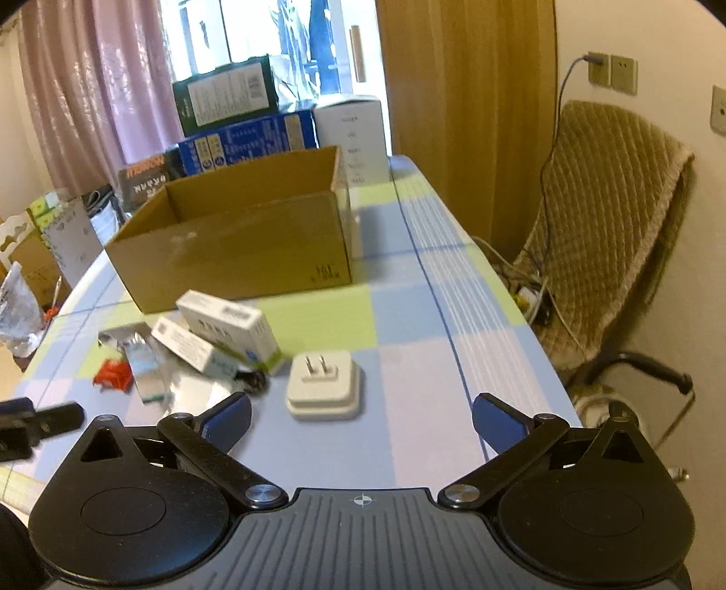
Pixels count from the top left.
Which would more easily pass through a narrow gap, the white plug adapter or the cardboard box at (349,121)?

the white plug adapter

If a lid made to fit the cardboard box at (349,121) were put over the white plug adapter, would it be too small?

no

